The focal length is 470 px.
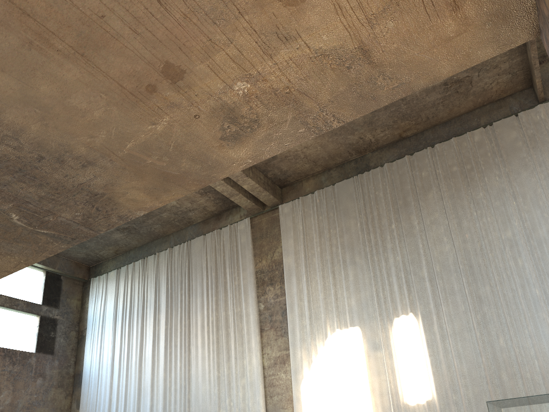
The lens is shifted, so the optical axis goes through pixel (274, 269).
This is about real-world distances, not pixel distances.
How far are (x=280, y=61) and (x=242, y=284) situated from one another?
36.7ft

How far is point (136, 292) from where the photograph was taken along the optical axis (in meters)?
16.8

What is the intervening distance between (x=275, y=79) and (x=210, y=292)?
11.8m

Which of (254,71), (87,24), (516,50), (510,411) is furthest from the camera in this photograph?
(510,411)

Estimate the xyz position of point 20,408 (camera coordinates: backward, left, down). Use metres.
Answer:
(-15.56, 8.40, 4.58)

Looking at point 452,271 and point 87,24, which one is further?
point 452,271

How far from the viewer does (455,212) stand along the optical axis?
11362 mm

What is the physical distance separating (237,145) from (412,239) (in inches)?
336

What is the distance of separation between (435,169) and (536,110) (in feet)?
8.34

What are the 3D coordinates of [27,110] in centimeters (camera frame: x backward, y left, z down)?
(-354, 186, -119)

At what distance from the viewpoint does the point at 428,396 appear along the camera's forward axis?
1038 centimetres

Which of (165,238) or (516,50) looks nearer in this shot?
(516,50)

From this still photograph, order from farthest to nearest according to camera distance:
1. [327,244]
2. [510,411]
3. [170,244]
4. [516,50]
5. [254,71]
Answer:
[510,411] → [170,244] → [327,244] → [516,50] → [254,71]

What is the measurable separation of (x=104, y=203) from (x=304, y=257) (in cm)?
888

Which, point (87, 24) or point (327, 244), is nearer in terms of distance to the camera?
point (87, 24)

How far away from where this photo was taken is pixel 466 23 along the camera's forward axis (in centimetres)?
309

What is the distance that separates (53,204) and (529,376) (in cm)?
920

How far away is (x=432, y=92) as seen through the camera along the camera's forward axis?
11377 millimetres

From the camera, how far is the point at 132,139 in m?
3.92

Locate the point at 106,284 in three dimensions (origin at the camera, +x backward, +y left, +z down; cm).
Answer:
(-1795, 640, 56)

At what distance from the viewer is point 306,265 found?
521 inches

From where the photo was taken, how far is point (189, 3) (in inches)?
111

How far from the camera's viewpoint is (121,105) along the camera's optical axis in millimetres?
3560
